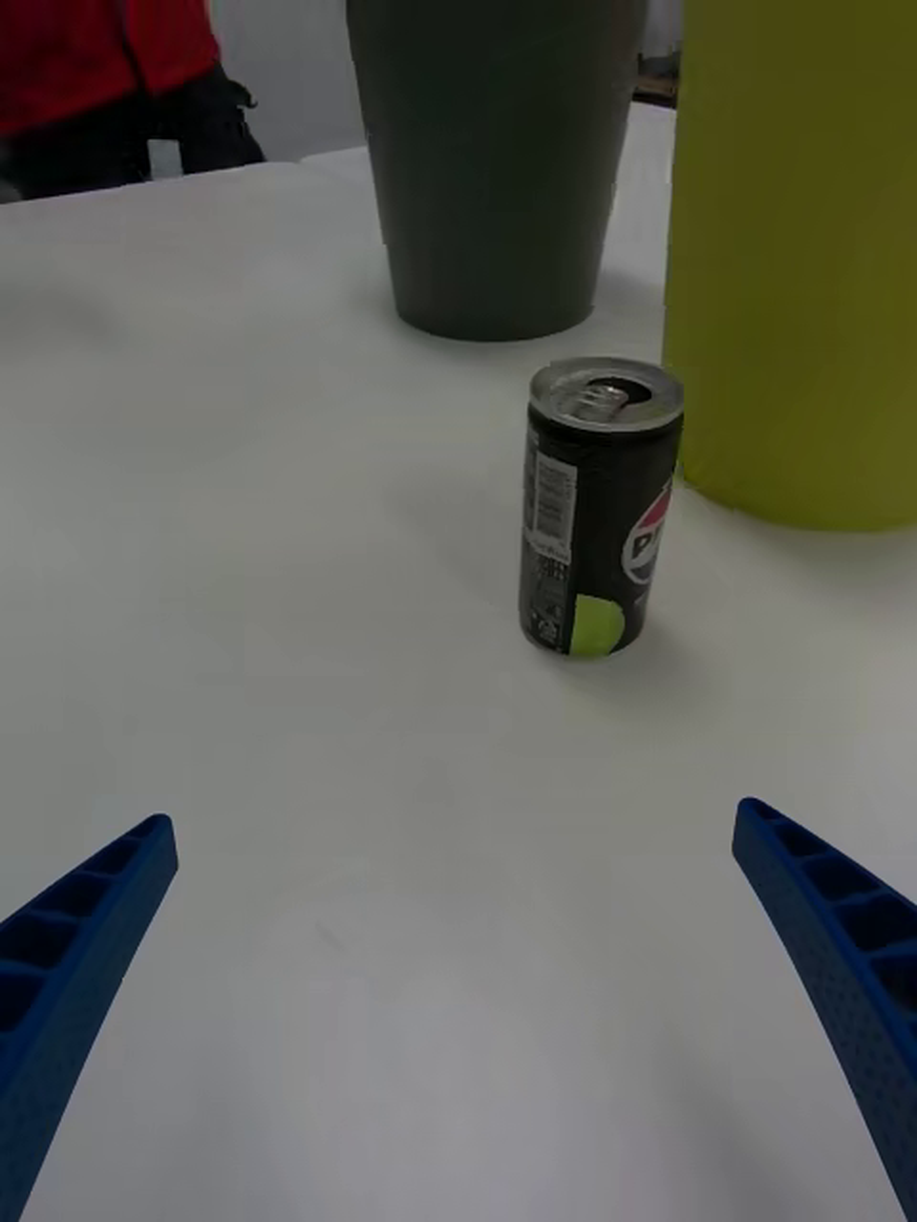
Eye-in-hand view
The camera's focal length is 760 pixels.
Query: Longest visible extent of the can?
Result: 11.0 cm
Query: How far does the gray bin at (495, 172) lie from the point of view of this shot?
Result: 45.6 cm
Query: Let me know whether the can exceeds 10 cm in width. Reply YES or NO.
Result: NO
